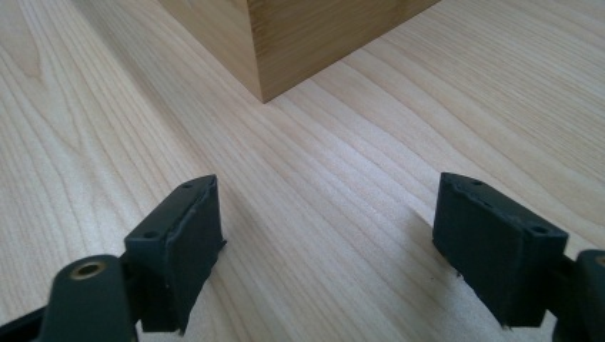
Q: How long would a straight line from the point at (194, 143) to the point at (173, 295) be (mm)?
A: approximately 73 millimetres
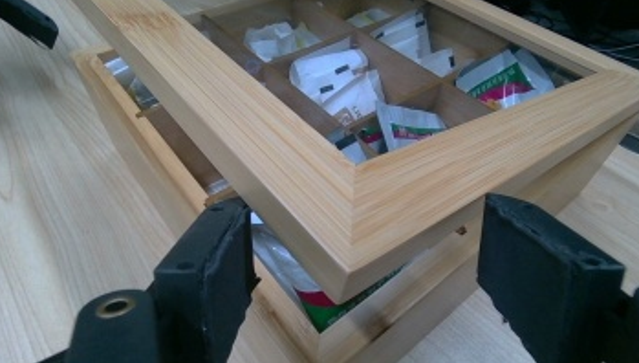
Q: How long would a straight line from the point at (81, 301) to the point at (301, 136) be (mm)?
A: approximately 169 millimetres
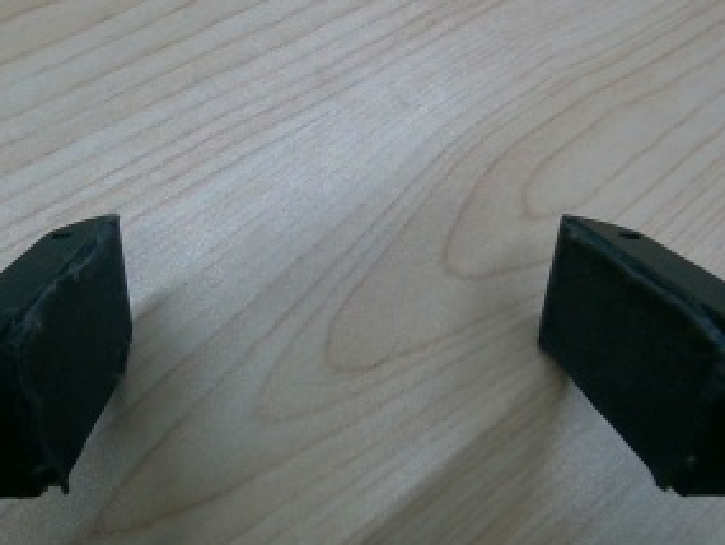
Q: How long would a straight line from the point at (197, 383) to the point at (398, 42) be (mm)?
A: approximately 92 millimetres
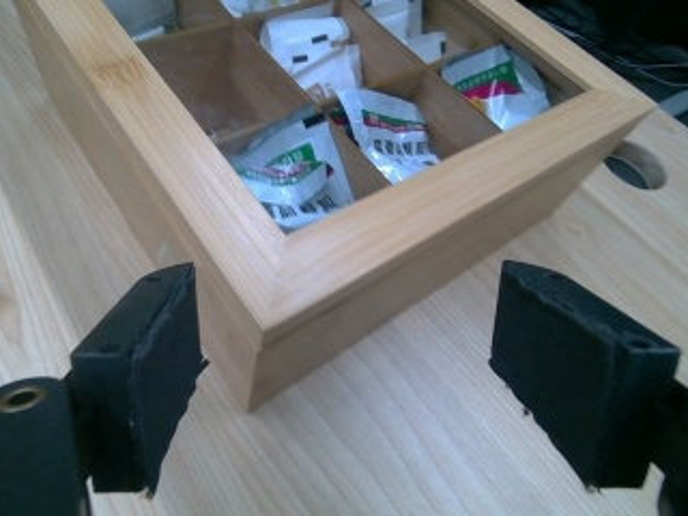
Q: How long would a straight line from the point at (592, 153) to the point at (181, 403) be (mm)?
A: approximately 221 millimetres
